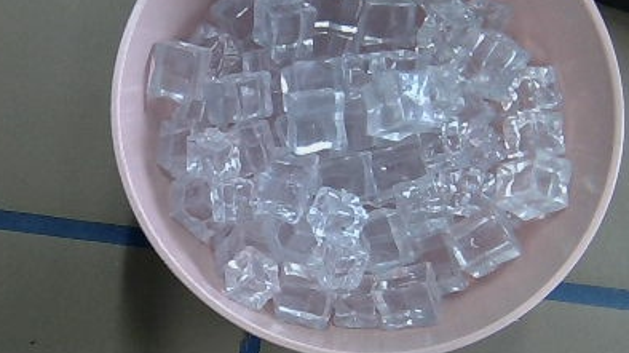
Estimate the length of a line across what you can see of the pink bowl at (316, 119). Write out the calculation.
Physical size ≈ 20.5 cm
Endpoints: (112, 119), (621, 119)
Size in the image = 621 − 112 = 509 px
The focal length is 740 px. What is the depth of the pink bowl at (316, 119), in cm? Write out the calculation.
Distance = focal length × physical size / size in the image = 740 × 20.5 / 509 = 29.8 cm
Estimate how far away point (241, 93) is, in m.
0.33
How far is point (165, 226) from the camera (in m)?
0.30
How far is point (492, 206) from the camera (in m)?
0.32
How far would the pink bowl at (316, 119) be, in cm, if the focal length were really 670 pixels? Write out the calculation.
Distance = focal length × physical size / size in the image = 670 × 20.5 / 509 = 27.0 cm
